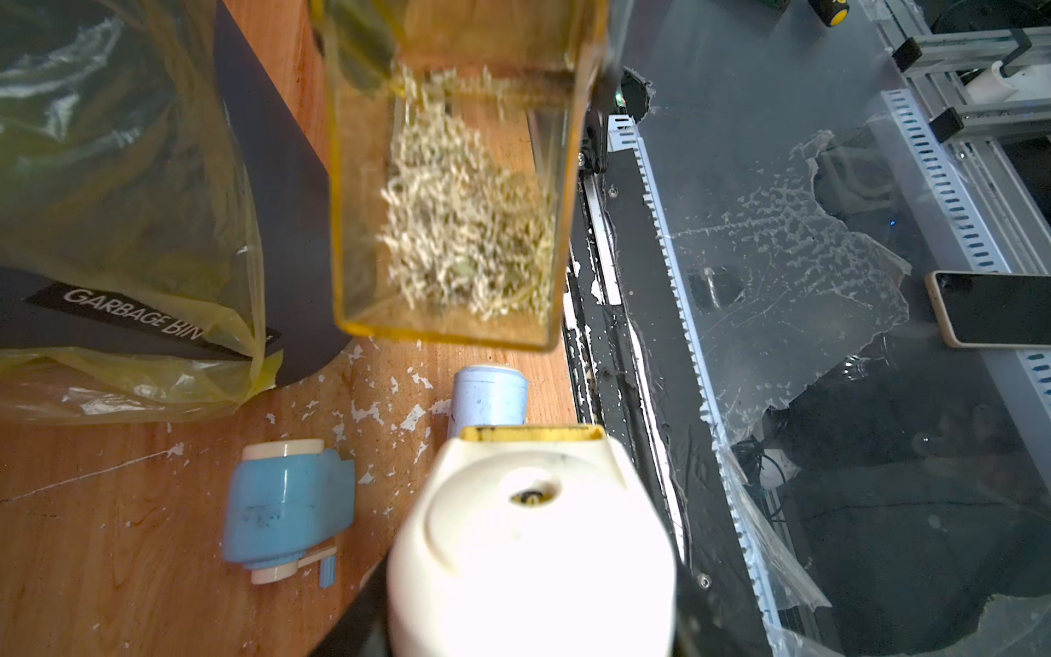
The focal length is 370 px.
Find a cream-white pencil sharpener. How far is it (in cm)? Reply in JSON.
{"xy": [529, 541], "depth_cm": 5.7}
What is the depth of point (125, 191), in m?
0.120
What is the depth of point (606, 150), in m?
0.420
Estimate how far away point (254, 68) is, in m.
0.188
